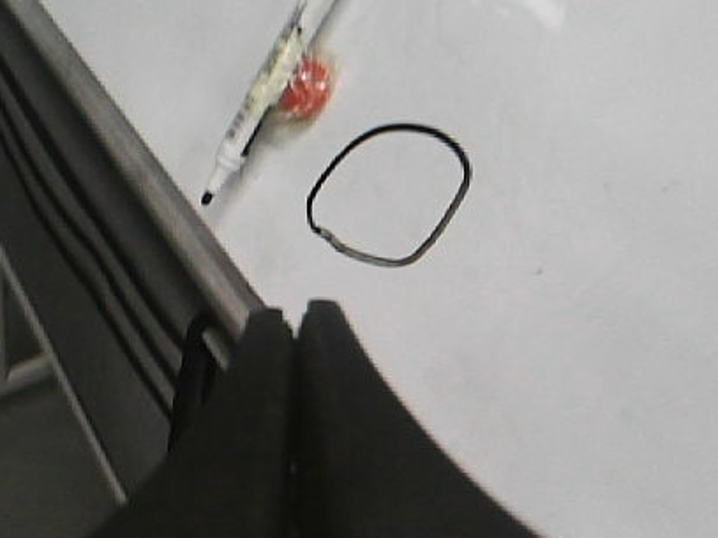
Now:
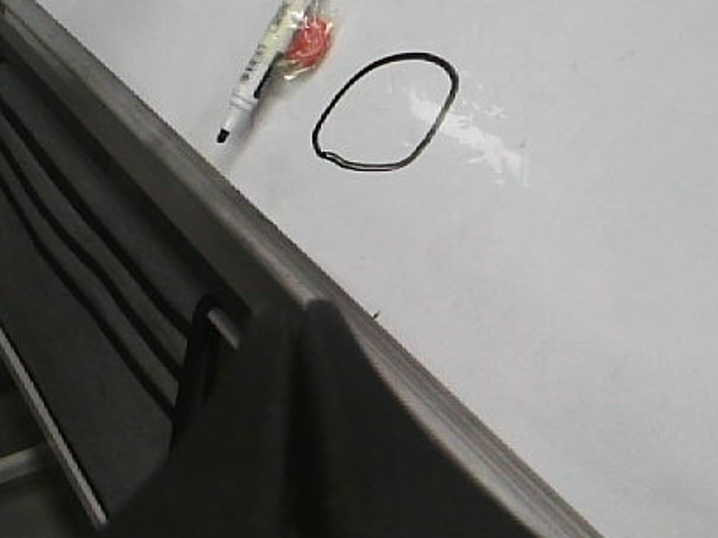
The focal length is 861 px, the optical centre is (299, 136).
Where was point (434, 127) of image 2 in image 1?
[442, 225]
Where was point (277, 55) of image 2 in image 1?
[268, 109]
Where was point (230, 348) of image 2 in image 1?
[220, 370]
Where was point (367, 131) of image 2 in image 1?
[367, 212]
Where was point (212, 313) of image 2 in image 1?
[206, 333]
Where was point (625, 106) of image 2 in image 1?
[664, 252]
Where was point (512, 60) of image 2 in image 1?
[535, 162]
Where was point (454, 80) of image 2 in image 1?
[466, 171]
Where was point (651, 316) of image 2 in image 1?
[674, 519]
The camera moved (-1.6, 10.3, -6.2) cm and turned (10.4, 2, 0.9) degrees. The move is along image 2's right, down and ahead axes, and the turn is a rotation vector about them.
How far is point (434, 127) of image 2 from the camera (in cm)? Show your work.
In image 1: (442, 225)
Lens distortion: small
Without the rotation = (442, 225) rotated by (-10.4, -2, -0.9) degrees = (418, 385)
Shift in y = 385 - 127 = 258 px
Pixels from centre = 385 - 136 = 249 px
Depth = (focal length * move down - pixels from centre * move ahead) / shift = (861 * 10.3 - 249 * (-6.2)) / 258 = (8868.3 - (-1543.8)) / 258 = 10412.1 / 258 = 40.4 cm
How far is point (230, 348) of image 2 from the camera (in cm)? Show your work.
In image 1: (220, 370)
Lens distortion: small
Without the rotation = (220, 370) rotated by (-10.4, -2, -0.9) degrees = (188, 552)
Shift in y = 552 - 348 = 204 px
Pixels from centre = 552 - 136 = 416 px
Depth = (focal length * move down - pixels from centre * move ahead) / shift = (861 * 10.3 - 416 * (-6.2)) / 204 = (8868.3 - (-2579.2)) / 204 = 11447.5 / 204 = 56.1 cm
